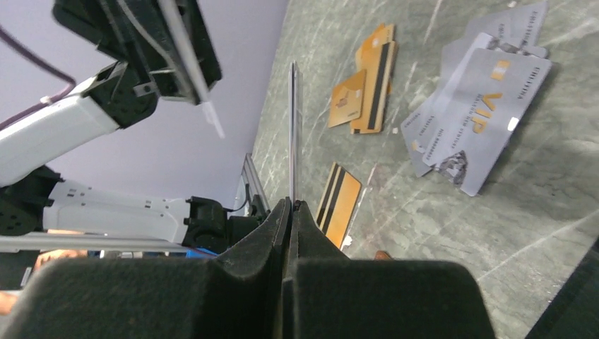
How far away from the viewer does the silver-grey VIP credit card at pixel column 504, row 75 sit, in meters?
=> Around 0.18 m
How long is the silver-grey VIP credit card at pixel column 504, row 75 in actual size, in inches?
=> Around 3 in
